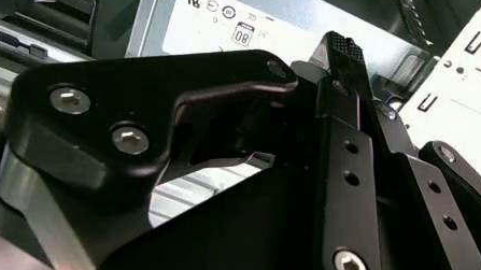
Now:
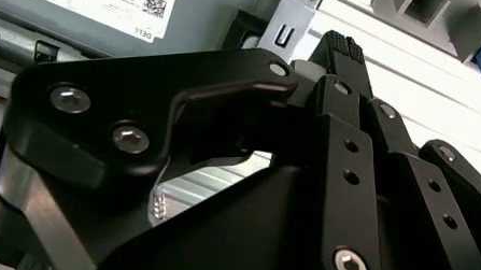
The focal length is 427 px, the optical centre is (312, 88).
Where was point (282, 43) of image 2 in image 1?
[424, 108]
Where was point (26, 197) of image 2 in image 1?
on the gripper
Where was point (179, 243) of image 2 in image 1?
on the gripper
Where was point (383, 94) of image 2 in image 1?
[448, 124]
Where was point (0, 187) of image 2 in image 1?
on the gripper
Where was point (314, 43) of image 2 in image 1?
hidden
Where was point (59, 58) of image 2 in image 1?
hidden
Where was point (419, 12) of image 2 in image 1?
out of view
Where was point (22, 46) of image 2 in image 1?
hidden
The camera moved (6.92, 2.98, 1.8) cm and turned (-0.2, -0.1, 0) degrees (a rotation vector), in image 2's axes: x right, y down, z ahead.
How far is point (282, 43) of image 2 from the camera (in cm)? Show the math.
In image 1: (424, 108)
Lens distortion: small
Without the rotation = (424, 108) rotated by (0.2, 0.1, 0) degrees = (425, 107)
Shift in x = 425 − 282 = 143 px
Pixels from centre = 425 − 312 = 113 px
Depth = (focal length × move right − pixels from centre × move ahead) ÷ shift = (427 × 6.92 − 113 × 1.8) ÷ 143 = (2954.84 − 203.4) ÷ 143 = 2751.44 ÷ 143 = 19.2 cm
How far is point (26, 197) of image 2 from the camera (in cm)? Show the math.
In image 1: it moves with the camera, so can't triangulate
Depth ≈ 7.2 cm
